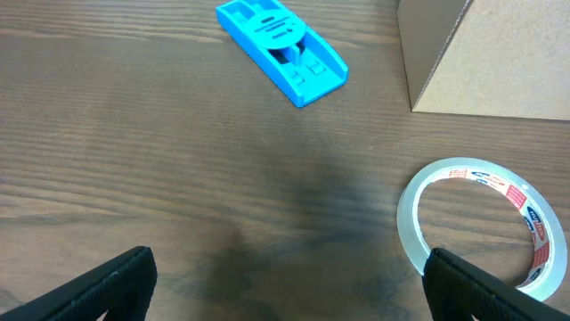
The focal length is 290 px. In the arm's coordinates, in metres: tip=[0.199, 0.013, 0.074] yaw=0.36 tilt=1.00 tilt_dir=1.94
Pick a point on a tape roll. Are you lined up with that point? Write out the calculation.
Tape roll: at (460, 168)
Where the gripper would land if it went straight down: (288, 294)
Error right in the image: about 0.117 m
Error up in the image: about 0.078 m
Image right, in the arm's axes = (cos(yaw), sin(yaw)) = (cos(0.36), sin(0.36)) = (0.936, 0.352)
Image up, in the arm's axes = (-sin(yaw), cos(yaw)) = (-0.352, 0.936)
Move = error right * image right + error up * image up = 0.117 * (0.936, 0.352) + 0.078 * (-0.352, 0.936) = (0.082, 0.114) m
Goal = tip + move = (0.199, 0.013) + (0.082, 0.114) = (0.281, 0.127) m
Length of the move = sqrt(0.082^2 + 0.114^2) = 0.140 m
Lined up (within 0.02 m)? 0.140 >= 0.02, so no
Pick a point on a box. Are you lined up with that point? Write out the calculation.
Box: at (485, 47)
Where the gripper would land if it went straight down: (288, 294)
Error right in the image: about 0.121 m
Error up in the image: about 0.128 m
Image right, in the arm's axes = (cos(yaw), sin(yaw)) = (cos(0.36), sin(0.36)) = (0.936, 0.352)
Image up, in the arm's axes = (-sin(yaw), cos(yaw)) = (-0.352, 0.936)
Move = error right * image right + error up * image up = 0.121 * (0.936, 0.352) + 0.128 * (-0.352, 0.936) = (0.068, 0.162) m
Goal = tip + move = (0.199, 0.013) + (0.068, 0.162) = (0.267, 0.175) m
Length of the move = sqrt(0.068^2 + 0.162^2) = 0.176 m
Lined up (within 0.02 m)? 0.176 >= 0.02, so no
